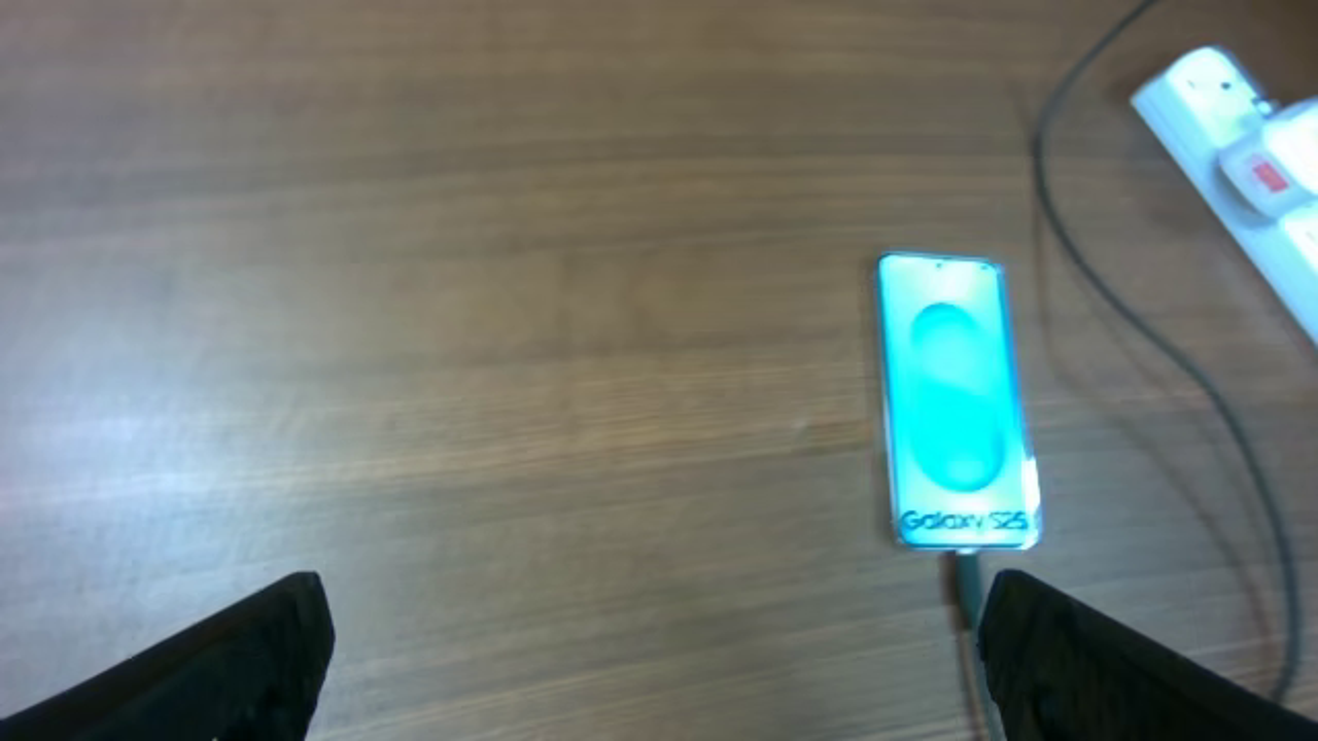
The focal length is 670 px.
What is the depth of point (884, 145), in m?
0.369
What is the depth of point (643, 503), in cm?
29.6
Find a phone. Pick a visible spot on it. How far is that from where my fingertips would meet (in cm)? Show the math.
Where the fingertips would meet: pixel (652, 609), depth ≈ 9.5 cm
Phone: pixel (962, 474), depth ≈ 31.9 cm
Ahead = object depth − fingertip depth = 31.9 − 9.5 = 22.4 cm
Right of the fingertips ≈ 14.7 cm
Down from the fingertips ≈ 1.5 cm
Distance = √(ahead² + right² + down²) = √(22.4² + 14.7² + 1.5²) = 26.8 cm
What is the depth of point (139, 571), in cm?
25.6
